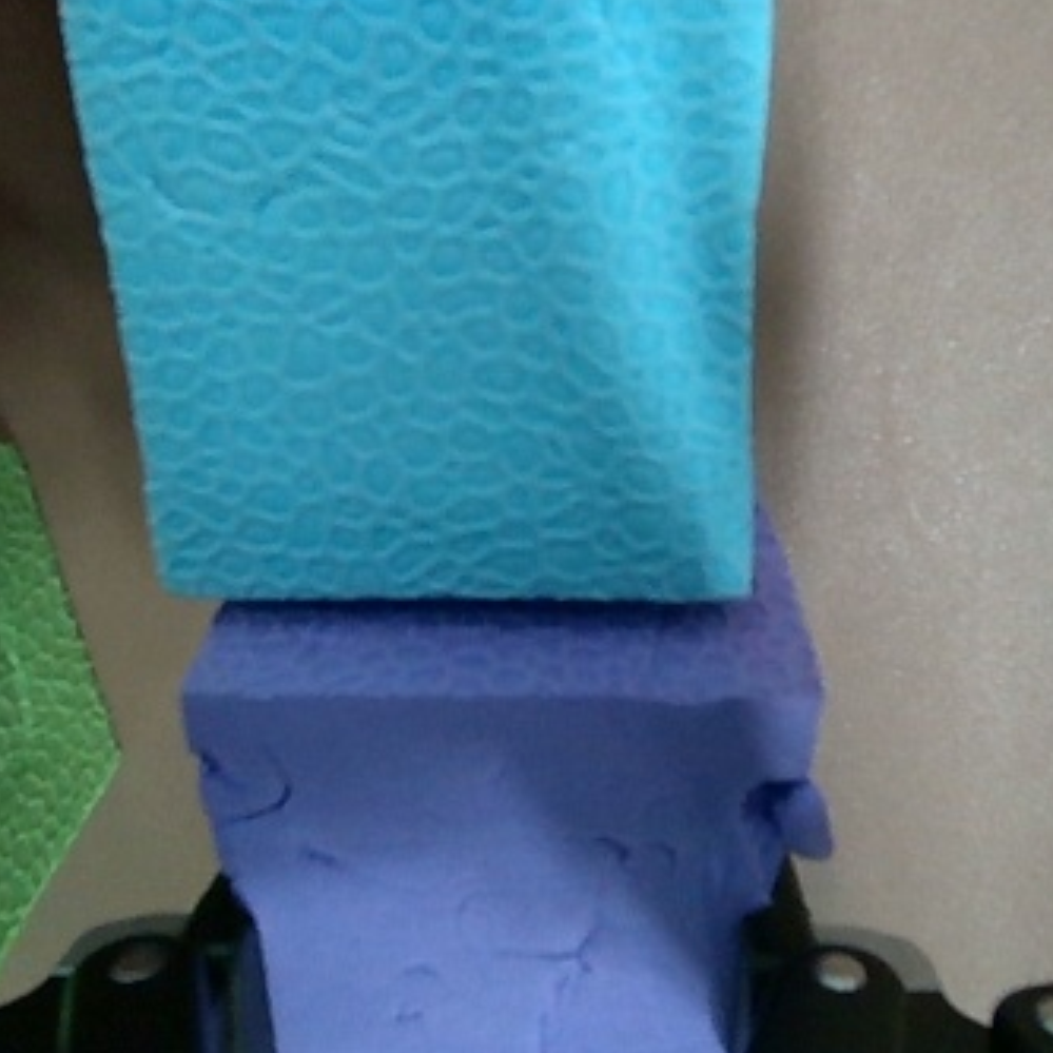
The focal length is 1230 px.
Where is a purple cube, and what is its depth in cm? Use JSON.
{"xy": [494, 868], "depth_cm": 12.1}
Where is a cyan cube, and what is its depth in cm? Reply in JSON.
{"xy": [431, 267], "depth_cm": 10.5}
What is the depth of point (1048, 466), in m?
0.174
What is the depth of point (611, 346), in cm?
10.7
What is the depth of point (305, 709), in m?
0.113
